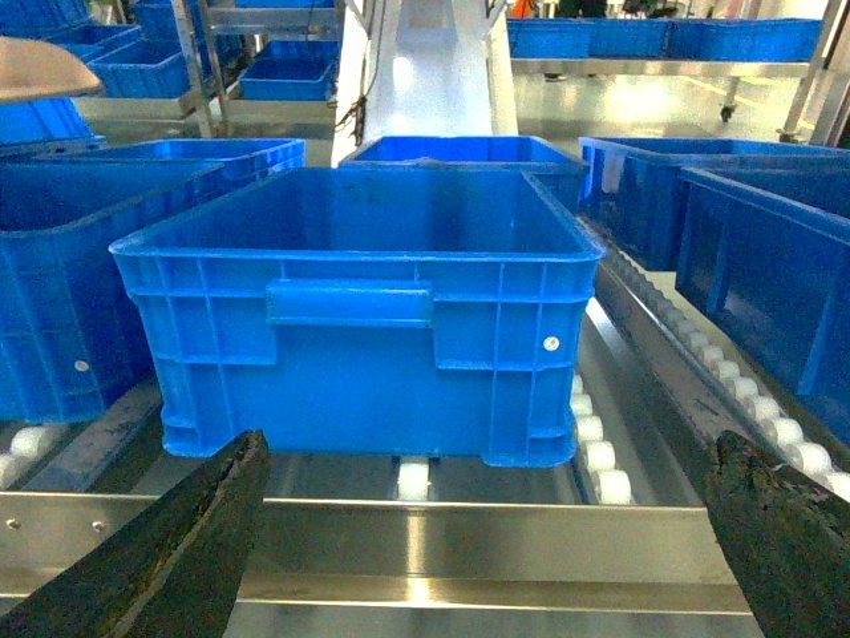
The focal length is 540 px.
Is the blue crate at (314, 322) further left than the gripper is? Yep.
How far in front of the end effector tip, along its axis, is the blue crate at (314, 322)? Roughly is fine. Still 21cm.
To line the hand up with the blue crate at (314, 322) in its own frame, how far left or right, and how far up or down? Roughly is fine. The gripper should go 8cm to the left and 9cm down.
